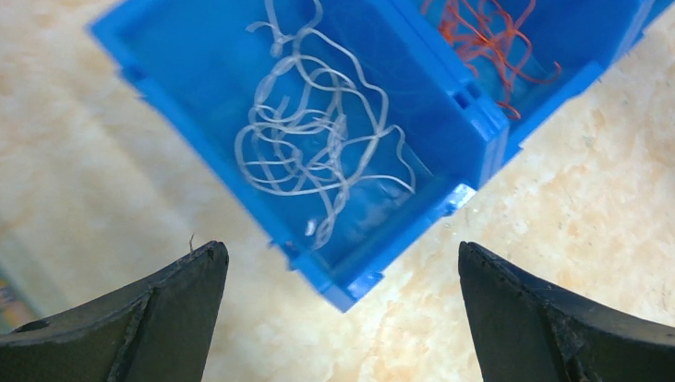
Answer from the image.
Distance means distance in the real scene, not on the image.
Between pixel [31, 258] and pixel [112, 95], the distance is 14.6cm.
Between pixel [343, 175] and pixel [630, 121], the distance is 29.7cm.
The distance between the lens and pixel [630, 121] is 39.4cm.
